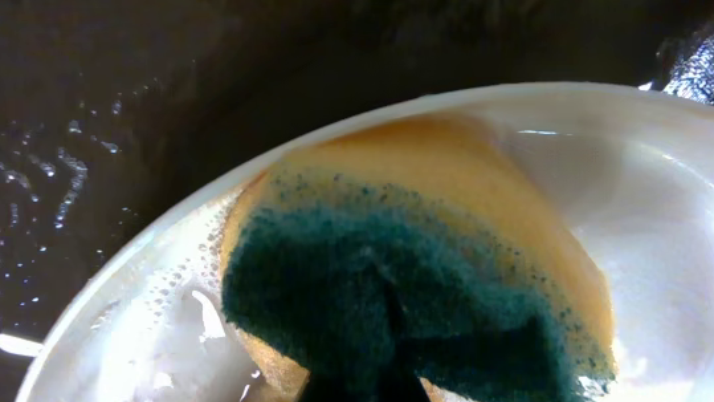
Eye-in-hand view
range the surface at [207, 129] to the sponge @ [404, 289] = 46 millimeters.
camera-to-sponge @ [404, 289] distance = 79 millimeters.
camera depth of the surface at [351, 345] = 77 millimeters.
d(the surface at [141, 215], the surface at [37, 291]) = 28 millimeters.
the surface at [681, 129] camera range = 88 millimeters.
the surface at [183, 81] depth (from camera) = 74 millimeters.
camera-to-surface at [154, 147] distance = 78 millimeters.
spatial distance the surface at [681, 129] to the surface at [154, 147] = 105 millimeters.
